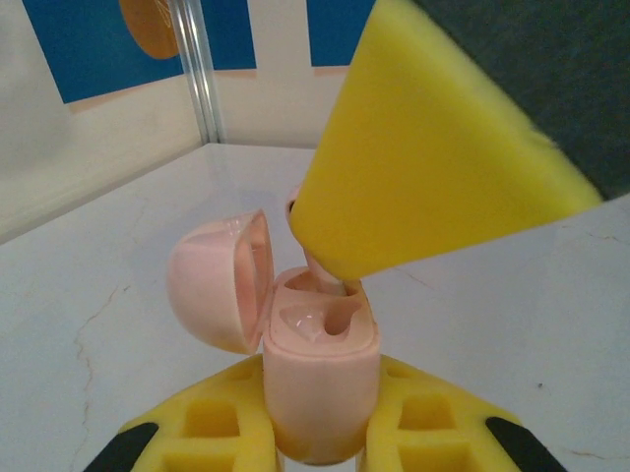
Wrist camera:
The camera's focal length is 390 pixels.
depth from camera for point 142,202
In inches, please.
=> 20.9 in
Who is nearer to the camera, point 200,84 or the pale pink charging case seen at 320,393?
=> the pale pink charging case seen at 320,393
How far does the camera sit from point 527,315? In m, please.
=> 0.284 m
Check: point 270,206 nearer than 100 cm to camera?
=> yes
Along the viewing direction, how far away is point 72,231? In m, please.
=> 0.470 m
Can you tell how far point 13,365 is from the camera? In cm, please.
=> 28.4 cm
